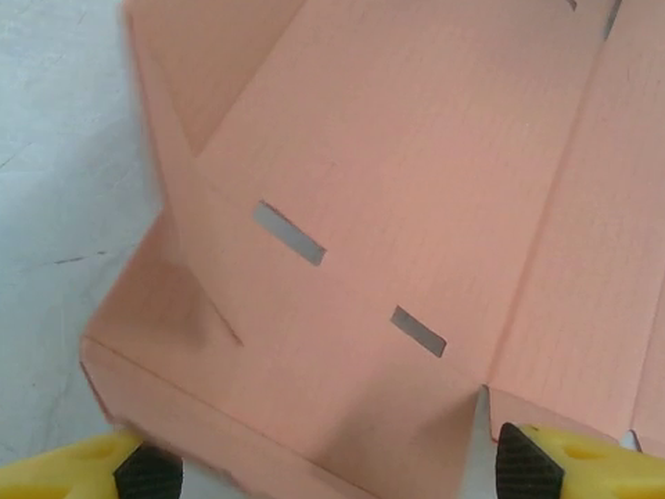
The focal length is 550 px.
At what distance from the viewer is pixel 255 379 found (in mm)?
119

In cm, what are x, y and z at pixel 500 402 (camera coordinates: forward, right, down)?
(15.1, 4.7, 4.3)

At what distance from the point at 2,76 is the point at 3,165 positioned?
52 mm

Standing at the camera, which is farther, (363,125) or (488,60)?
(488,60)

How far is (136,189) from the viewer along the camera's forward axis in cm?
20.0

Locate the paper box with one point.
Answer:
[453,122]

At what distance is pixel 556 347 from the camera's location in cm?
15.8

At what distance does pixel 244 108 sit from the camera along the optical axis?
5.11 inches

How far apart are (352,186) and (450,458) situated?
0.251ft

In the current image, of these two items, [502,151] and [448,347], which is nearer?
[448,347]

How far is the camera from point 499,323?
0.161m

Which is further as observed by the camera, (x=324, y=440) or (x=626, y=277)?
(x=626, y=277)

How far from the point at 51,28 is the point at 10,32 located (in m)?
0.021

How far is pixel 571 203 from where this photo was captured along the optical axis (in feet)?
0.587

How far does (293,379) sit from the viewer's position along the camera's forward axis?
124 mm

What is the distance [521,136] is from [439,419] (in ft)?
0.319

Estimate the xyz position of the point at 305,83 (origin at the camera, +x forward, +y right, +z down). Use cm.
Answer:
(13.9, -0.7, -4.2)

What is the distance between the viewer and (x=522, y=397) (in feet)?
0.498
